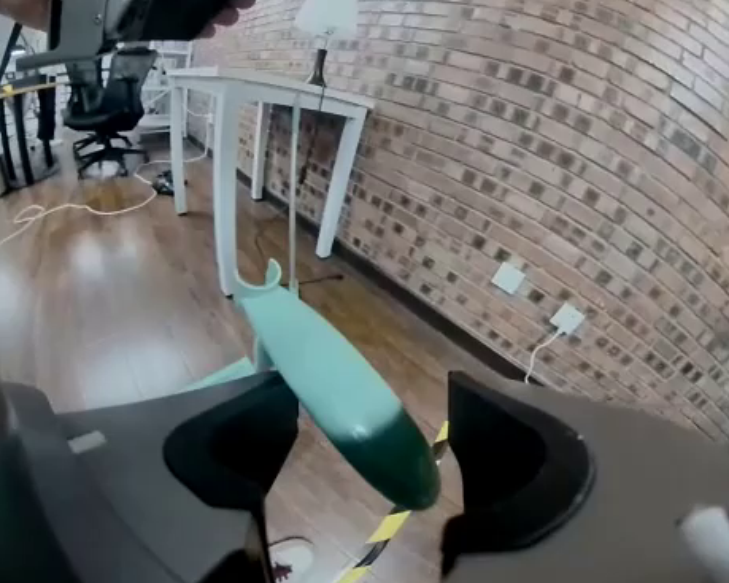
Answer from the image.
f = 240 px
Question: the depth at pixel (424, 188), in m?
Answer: approximately 0.820m

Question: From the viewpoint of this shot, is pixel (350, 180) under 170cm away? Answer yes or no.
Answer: yes

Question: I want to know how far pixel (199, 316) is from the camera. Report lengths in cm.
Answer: approximately 76.3cm

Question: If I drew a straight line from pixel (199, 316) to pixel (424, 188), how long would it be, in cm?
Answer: approximately 94.8cm

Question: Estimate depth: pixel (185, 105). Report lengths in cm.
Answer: approximately 193.1cm

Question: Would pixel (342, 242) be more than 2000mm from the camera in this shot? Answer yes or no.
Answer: no

